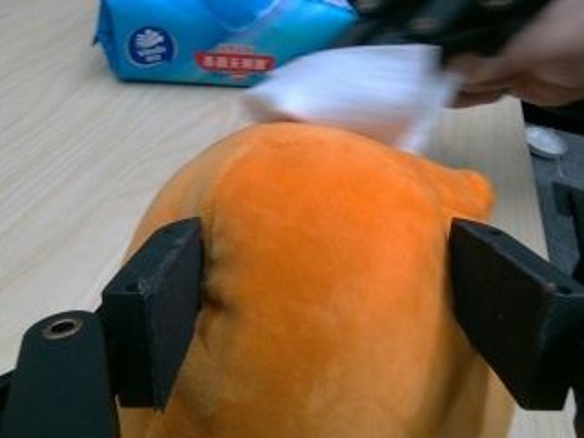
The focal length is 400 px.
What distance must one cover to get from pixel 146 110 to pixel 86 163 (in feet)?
0.219

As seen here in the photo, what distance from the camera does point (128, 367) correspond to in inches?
2.57

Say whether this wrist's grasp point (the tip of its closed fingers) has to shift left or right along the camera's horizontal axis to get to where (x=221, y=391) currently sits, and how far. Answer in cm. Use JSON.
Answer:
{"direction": "left", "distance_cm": 2.4}

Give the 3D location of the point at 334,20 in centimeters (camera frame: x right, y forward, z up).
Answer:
(3.2, 29.5, 14.8)

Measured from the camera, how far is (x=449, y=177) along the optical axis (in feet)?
0.404

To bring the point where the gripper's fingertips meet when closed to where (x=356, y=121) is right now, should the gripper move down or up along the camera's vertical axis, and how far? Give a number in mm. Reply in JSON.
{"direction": "up", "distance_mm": 37}

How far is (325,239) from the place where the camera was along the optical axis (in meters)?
0.089

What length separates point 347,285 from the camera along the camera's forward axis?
3.38 inches

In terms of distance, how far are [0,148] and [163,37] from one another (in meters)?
0.131

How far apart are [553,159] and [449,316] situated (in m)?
1.644

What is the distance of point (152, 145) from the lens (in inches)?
10.31

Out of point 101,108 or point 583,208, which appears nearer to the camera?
point 101,108

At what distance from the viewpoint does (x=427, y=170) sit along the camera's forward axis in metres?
0.113

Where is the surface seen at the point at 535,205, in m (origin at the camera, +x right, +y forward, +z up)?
(0.166, 0.269, 0.009)

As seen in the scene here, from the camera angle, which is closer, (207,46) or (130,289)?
(130,289)

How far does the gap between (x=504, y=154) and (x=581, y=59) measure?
14.3 centimetres

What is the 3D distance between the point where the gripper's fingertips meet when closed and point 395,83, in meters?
0.052

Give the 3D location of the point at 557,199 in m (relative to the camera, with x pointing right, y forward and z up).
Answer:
(0.863, 1.283, 0.062)

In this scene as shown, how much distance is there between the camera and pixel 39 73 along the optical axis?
11.98 inches

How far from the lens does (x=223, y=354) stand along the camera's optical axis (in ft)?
0.277

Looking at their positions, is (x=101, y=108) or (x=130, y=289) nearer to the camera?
(x=130, y=289)

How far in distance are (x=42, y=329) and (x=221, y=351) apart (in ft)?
0.116

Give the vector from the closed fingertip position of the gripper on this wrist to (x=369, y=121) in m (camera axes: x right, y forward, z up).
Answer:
(0.014, 0.009, 0.037)

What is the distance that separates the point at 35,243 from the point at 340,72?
6.88 inches

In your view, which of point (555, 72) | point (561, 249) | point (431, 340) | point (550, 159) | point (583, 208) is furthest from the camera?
point (550, 159)

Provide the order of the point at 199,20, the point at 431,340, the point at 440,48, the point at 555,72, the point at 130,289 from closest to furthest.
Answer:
the point at 130,289 → the point at 431,340 → the point at 440,48 → the point at 555,72 → the point at 199,20

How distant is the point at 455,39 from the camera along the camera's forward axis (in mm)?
132
